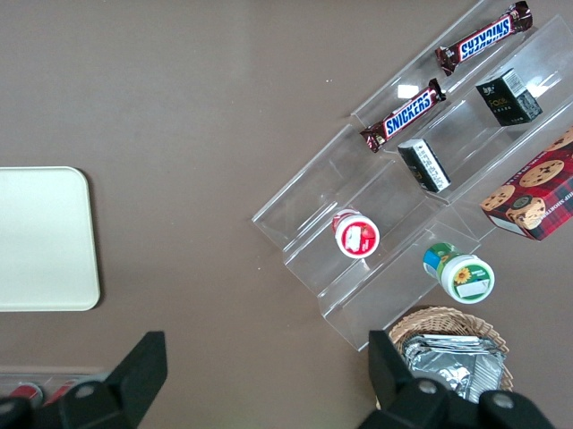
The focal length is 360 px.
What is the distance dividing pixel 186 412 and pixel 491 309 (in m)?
0.578

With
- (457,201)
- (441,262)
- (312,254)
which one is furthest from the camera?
(312,254)

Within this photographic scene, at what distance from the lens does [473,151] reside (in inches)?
22.84

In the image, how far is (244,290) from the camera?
24.43 inches

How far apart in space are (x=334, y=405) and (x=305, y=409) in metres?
0.054

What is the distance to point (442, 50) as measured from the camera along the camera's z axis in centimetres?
51.0

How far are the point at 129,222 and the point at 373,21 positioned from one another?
20.21 inches

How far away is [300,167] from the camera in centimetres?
58.7

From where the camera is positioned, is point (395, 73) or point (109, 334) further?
point (109, 334)

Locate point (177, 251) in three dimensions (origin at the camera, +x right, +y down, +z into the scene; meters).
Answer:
(-0.197, 0.069, 0.611)

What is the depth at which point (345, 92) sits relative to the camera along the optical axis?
569 millimetres

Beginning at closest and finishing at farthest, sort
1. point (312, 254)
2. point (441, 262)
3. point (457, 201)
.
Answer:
point (441, 262) → point (457, 201) → point (312, 254)

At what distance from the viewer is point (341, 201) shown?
59.5cm

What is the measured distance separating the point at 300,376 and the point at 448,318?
28.0 centimetres

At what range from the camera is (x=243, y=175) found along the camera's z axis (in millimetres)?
590

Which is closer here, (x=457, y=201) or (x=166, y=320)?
(x=457, y=201)

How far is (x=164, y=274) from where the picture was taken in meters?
0.618

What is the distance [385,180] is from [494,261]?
9.36 inches

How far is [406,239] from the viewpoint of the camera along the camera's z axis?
50.1 centimetres

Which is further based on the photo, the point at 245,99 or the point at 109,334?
the point at 109,334

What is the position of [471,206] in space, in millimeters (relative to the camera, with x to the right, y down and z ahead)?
(266, -7, 529)

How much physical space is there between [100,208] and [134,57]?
0.253 metres

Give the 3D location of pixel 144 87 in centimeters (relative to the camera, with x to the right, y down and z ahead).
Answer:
(-23.5, -19.9, 56.9)
